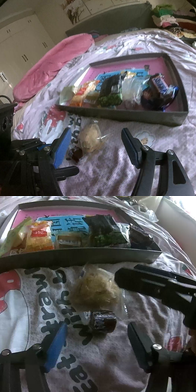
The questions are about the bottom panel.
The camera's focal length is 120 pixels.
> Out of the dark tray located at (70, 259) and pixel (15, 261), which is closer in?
Pixel (15, 261).
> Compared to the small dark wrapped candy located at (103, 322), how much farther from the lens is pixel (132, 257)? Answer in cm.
6.8 cm.
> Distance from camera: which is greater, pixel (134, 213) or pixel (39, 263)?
Pixel (134, 213).
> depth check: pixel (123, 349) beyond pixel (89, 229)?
No.
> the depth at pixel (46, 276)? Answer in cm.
13.3 cm.
